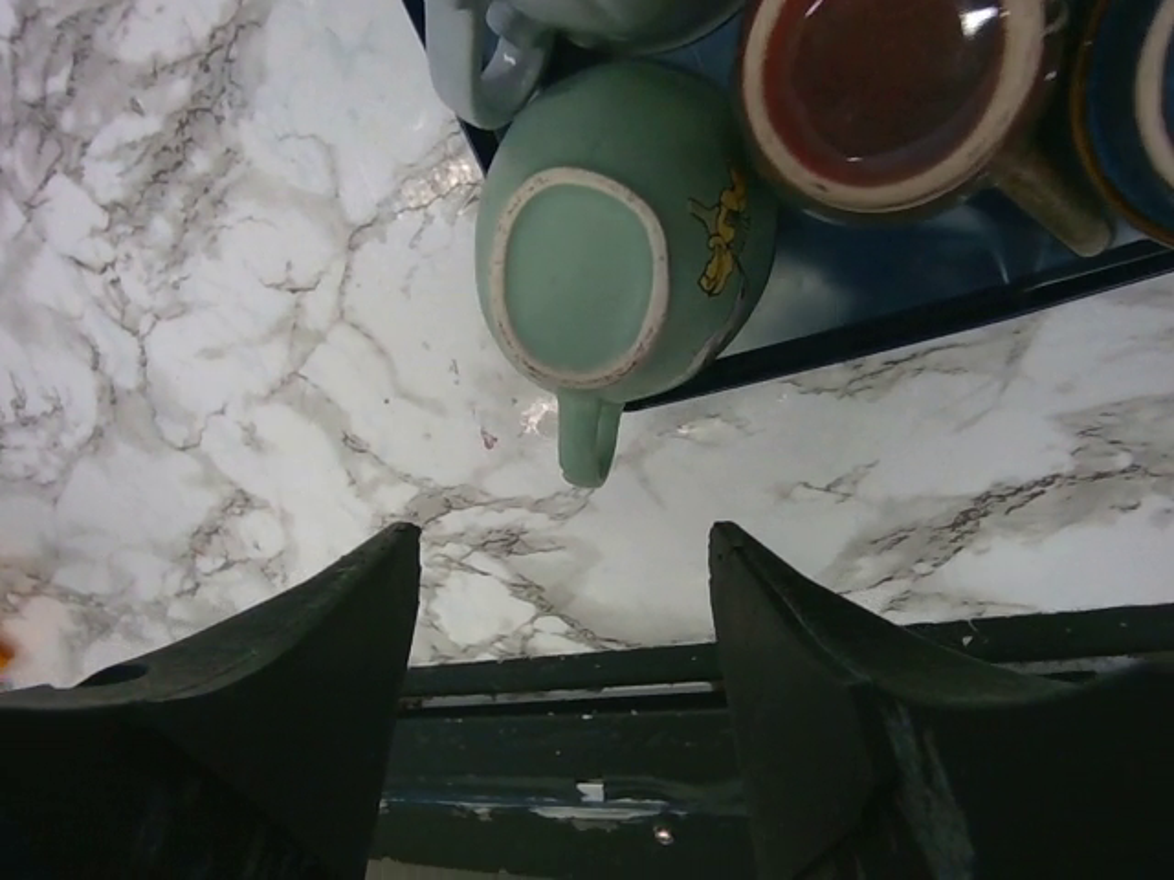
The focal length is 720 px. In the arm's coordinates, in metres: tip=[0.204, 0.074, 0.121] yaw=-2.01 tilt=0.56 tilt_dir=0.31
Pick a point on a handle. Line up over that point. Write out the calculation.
Handle: at (487, 96)
Spot straight below the gripper: (693, 374)
Error right in the picture ~ -0.053 m
Error up in the picture ~ 0.081 m
Picture right, in the arm's axes = (cos(yaw), sin(yaw)) = (cos(-2.01), sin(-2.01)) = (-0.425, -0.905)
Picture up, in the arm's axes = (-sin(yaw), cos(yaw)) = (0.905, -0.425)
Move = error right * picture right + error up * picture up = -0.053 * (-0.425, -0.905) + 0.081 * (0.905, -0.425) = (0.096, 0.014) m
Target = tip + move = (0.204, 0.074) + (0.096, 0.014) = (0.300, 0.088) m
Length of the move = sqrt(0.096**2 + 0.014**2) = 0.097 m
Lined up before moving (within 0.02 m)? 0.097 >= 0.02, so no
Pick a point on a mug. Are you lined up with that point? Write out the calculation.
Mug: at (626, 219)
Spot straight below the gripper: (693, 374)
Error right in the picture ~ 0.000 m
Error up in the picture ~ 0.059 m
Picture right, in the arm's axes = (cos(yaw), sin(yaw)) = (cos(-2.01), sin(-2.01)) = (-0.425, -0.905)
Picture up, in the arm's axes = (-sin(yaw), cos(yaw)) = (0.905, -0.425)
Move = error right * picture right + error up * picture up = 0.000 * (-0.425, -0.905) + 0.059 * (0.905, -0.425) = (0.053, -0.025) m
Target = tip + move = (0.204, 0.074) + (0.053, -0.025) = (0.257, 0.049) m
Length of the move = sqrt(0.053**2 + (-0.025)**2) = 0.059 m
Lined up (within 0.02 m)? 0.059 >= 0.02, so no
